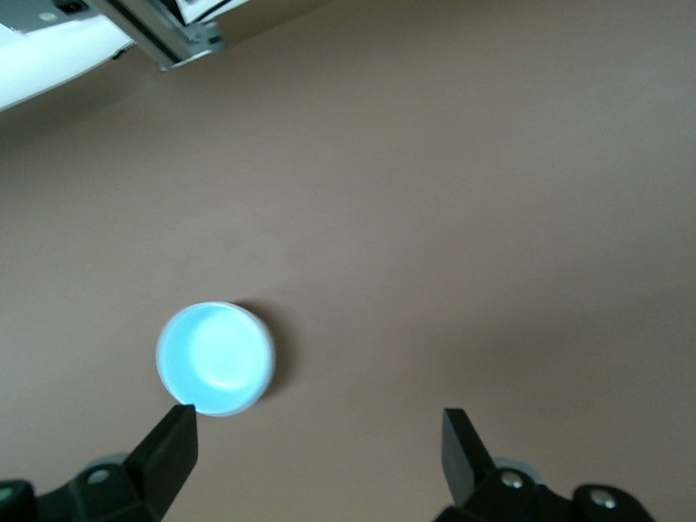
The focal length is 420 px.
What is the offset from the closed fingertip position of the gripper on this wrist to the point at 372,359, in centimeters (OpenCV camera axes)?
(3.6, 5.3, 32.7)

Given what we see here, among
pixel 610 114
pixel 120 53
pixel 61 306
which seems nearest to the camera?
pixel 610 114

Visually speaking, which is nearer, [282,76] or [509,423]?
[509,423]

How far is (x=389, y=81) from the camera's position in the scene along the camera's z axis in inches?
19.34

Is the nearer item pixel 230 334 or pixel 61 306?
pixel 230 334

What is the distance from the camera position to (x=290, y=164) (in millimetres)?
504

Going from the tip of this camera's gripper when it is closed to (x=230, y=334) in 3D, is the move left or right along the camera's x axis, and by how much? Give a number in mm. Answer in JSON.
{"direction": "left", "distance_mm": 127}

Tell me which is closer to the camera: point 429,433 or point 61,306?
point 429,433

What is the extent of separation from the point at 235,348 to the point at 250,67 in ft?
1.10

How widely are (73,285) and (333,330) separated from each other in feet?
1.11

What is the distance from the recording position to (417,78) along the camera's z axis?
0.49m

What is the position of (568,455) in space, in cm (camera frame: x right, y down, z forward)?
(24.3, 21.5, 46.6)

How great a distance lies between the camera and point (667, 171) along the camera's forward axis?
0.46 metres

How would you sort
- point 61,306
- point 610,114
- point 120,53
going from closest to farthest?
1. point 610,114
2. point 120,53
3. point 61,306

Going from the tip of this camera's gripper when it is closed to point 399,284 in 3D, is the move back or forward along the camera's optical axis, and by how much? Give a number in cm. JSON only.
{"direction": "forward", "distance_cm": 32.5}

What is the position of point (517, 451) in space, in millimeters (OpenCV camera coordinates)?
(188, 214, 472)

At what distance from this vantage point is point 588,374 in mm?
464

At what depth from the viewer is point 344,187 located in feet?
1.63

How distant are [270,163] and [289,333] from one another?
205mm

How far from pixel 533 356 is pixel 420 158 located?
0.26 metres

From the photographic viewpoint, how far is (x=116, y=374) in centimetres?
52.5

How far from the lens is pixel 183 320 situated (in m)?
0.46

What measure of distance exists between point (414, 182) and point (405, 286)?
121 mm

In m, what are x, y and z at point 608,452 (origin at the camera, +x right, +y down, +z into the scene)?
(0.285, 0.211, 0.461)

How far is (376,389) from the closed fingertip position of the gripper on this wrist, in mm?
340

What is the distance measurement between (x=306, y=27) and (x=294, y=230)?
0.799 ft

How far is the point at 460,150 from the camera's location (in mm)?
482
